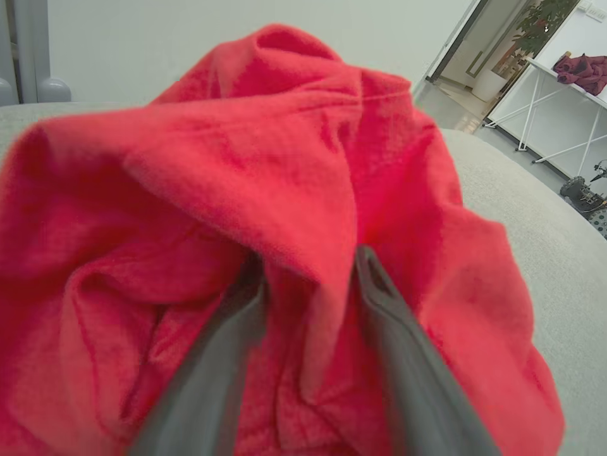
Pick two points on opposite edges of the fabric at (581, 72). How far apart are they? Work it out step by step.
Physical size ≈ 27.1 cm
Endpoints: (580, 86), (583, 54)
Size in the image = √((583 − 580)² + (86 − 54)²) = 32 px
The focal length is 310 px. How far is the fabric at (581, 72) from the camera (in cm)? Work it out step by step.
Distance from the camera = focal length × physical size ÷ size in the image = 310 × 27.1 ÷ 32 = 262.5 cm
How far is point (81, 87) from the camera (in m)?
0.47
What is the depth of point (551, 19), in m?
3.22
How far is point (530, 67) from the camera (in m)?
3.02
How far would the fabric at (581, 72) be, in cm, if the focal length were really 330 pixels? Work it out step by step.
Distance from the camera = focal length × physical size ÷ size in the image = 330 × 27.1 ÷ 32 = 279.5 cm
